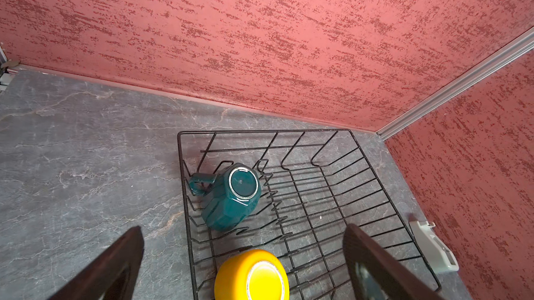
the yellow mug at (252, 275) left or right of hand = right
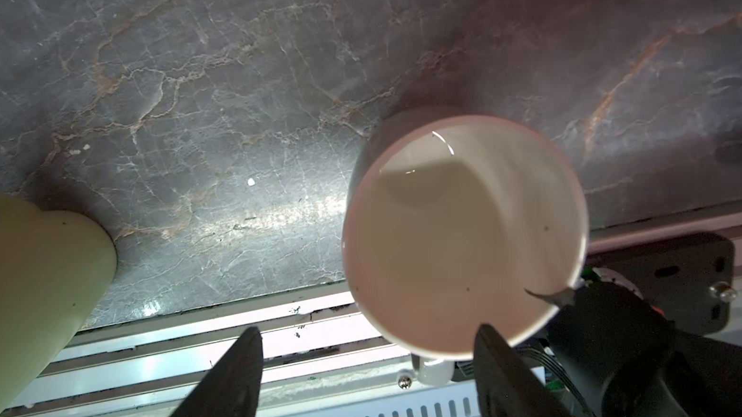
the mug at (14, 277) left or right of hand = left
